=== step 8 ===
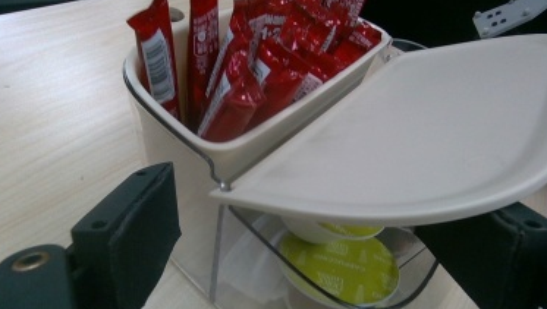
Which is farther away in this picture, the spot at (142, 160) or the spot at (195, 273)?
The spot at (142, 160) is further.
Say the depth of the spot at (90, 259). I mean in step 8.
Looks like 2.4 inches.
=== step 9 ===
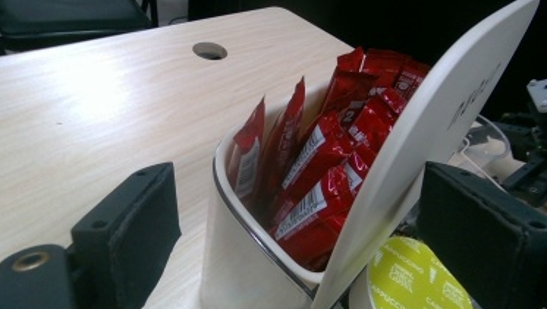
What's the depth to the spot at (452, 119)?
Looks like 3.9 inches.
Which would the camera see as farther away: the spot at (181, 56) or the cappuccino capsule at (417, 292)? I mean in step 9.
That would be the spot at (181, 56).
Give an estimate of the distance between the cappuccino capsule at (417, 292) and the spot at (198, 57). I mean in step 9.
Close to 15.3 inches.
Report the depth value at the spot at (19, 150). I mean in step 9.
It's 10.4 inches away.
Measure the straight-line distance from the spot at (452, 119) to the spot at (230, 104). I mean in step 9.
Best guess: 11.9 inches.
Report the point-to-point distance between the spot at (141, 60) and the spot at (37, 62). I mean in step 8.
My estimate is 11.0 inches.
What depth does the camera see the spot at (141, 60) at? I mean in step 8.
Approximately 4.9 inches.
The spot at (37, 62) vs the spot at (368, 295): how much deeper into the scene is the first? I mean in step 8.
Approximately 7.7 inches.
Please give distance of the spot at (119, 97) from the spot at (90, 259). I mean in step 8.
About 11.3 inches apart.
